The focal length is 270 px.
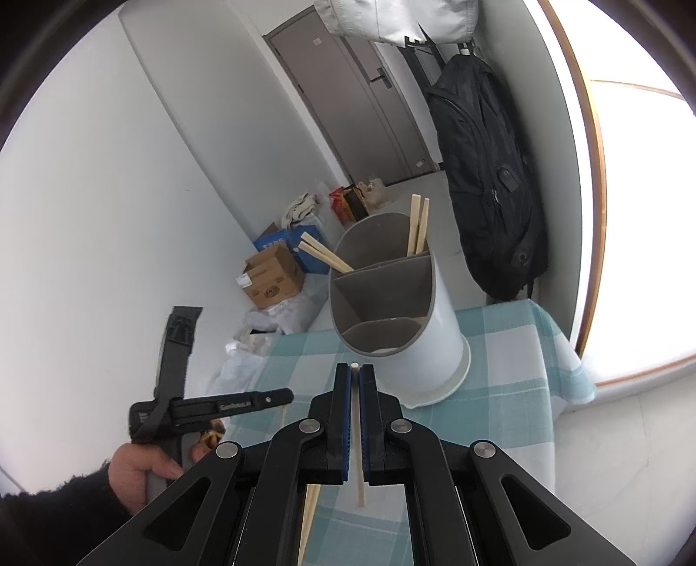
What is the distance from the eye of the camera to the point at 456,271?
1.059 m

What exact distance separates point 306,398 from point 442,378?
0.662 ft

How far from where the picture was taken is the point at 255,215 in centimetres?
149.8

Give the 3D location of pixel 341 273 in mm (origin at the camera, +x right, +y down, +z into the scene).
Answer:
(-15, -30, 277)

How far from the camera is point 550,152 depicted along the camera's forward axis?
0.230m

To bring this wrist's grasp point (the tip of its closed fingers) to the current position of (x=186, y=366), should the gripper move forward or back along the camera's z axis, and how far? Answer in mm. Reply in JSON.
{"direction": "forward", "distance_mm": 57}

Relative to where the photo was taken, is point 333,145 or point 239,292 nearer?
point 239,292

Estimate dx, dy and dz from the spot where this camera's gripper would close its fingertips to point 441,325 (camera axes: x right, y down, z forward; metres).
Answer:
(0.071, -0.017, 0.088)

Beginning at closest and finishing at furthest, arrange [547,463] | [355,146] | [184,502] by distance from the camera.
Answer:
[184,502] → [547,463] → [355,146]

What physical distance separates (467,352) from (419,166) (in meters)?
2.379

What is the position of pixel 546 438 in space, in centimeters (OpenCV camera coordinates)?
(17.3, 12.3, 17.4)

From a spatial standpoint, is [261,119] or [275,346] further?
[261,119]

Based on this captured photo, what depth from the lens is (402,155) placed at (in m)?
2.183

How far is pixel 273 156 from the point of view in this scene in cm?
167.3

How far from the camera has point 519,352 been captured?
10.08 inches

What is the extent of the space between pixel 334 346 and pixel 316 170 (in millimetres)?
2146

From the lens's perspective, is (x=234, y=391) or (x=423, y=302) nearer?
(x=423, y=302)

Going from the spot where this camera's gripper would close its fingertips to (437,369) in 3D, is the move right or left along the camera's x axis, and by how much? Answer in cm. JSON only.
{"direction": "right", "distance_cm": 7.5}

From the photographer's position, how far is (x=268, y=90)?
164.7 cm

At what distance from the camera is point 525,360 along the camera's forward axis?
244 mm

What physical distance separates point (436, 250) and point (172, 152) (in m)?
1.425

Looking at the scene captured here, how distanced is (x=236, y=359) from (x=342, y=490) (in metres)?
0.914

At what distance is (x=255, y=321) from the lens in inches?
49.98

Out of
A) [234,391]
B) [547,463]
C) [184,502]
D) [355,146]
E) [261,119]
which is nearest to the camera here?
[184,502]

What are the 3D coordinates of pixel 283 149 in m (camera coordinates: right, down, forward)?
(-0.554, -1.180, 1.788)

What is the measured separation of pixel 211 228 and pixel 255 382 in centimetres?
106.2

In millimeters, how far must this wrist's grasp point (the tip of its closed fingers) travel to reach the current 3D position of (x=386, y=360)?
98
